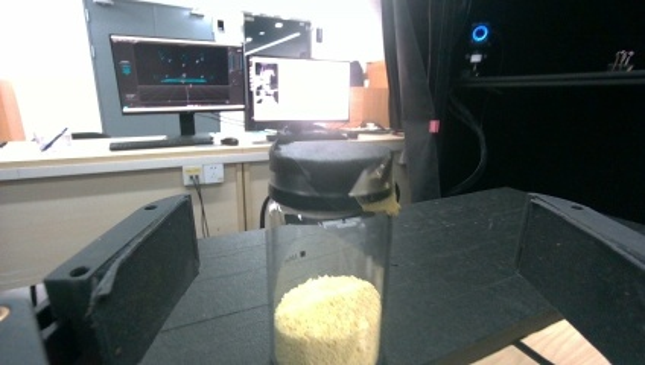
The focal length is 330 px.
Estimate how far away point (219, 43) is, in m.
1.666
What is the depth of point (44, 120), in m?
3.572
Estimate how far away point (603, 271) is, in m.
0.065
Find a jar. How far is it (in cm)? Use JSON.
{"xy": [332, 207], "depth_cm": 12.4}
